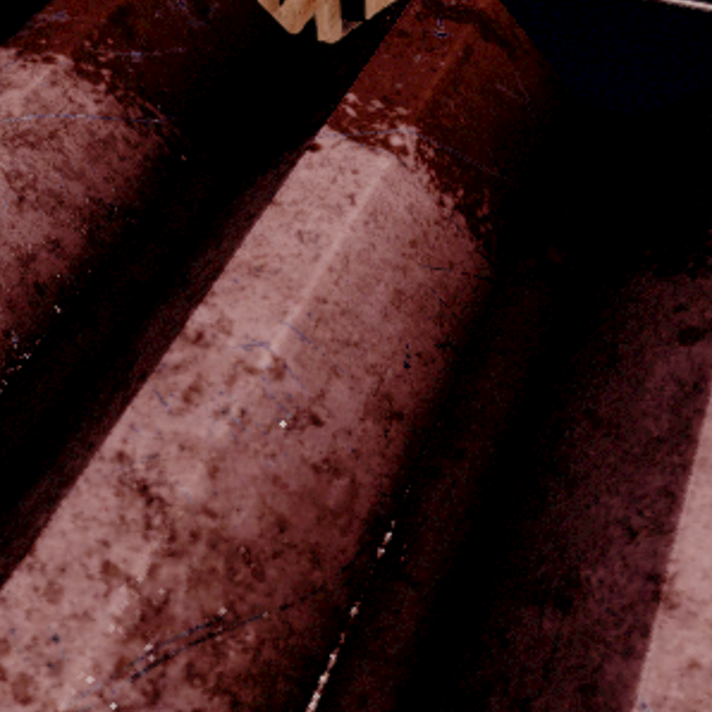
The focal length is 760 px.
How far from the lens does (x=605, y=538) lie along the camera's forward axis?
697 mm

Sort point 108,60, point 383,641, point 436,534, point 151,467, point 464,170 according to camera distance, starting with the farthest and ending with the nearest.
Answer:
point 108,60 → point 464,170 → point 436,534 → point 383,641 → point 151,467

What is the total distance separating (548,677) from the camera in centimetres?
64

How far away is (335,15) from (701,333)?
94.4ft

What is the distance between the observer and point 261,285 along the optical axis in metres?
0.81

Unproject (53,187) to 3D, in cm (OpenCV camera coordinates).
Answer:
(-40, -22, 101)

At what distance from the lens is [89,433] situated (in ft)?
2.51

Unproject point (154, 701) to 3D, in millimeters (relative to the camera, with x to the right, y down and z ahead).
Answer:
(-170, 289, 631)

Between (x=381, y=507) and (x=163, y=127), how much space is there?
67 cm

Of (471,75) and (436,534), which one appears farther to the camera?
(471,75)

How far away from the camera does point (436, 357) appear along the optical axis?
0.90m

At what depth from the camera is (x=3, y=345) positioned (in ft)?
3.05

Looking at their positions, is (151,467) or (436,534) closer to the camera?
(151,467)

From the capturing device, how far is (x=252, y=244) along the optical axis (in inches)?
33.3

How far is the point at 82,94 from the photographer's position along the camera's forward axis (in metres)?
1.06

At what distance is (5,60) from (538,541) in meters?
0.94

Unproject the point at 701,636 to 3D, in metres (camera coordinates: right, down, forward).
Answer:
(0.27, 0.22, 0.61)

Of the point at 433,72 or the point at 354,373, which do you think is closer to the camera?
the point at 354,373

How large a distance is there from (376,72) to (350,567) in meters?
0.63

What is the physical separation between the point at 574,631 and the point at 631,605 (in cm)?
5

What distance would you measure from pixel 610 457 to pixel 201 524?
40cm

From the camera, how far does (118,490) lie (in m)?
0.69

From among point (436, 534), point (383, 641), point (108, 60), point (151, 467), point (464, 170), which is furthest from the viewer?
point (108, 60)
